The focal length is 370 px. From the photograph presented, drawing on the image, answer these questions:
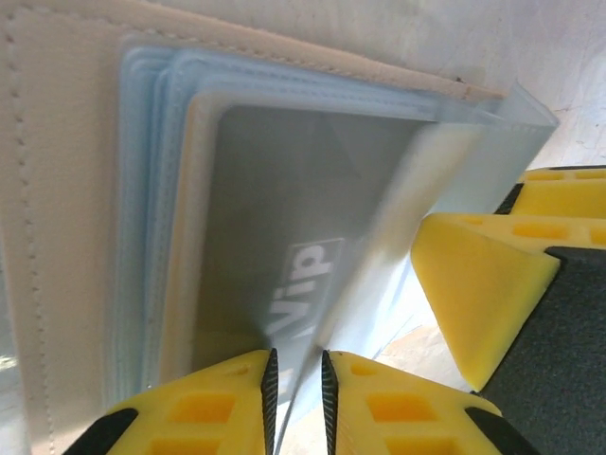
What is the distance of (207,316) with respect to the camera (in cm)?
8.4

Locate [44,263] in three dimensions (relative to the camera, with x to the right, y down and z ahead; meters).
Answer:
(-0.042, 0.006, 0.060)

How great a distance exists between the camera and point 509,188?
122mm

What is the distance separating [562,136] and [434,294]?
0.120 meters

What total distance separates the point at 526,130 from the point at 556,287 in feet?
0.290

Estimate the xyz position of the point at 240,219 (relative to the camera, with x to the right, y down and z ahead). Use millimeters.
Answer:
(-12, -2, 76)

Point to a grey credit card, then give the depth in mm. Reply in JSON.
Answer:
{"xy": [284, 218], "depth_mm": 83}

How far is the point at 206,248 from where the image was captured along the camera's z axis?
0.245 feet

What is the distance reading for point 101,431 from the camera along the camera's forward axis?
0.056 meters

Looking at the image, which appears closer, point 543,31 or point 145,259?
point 145,259

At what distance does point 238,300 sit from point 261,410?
0.030m

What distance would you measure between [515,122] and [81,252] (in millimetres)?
131

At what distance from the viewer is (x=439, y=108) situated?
0.094 metres

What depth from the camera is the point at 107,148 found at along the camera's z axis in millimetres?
56

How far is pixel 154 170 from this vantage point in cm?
6.1

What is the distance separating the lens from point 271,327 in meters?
0.099

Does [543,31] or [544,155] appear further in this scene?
[544,155]
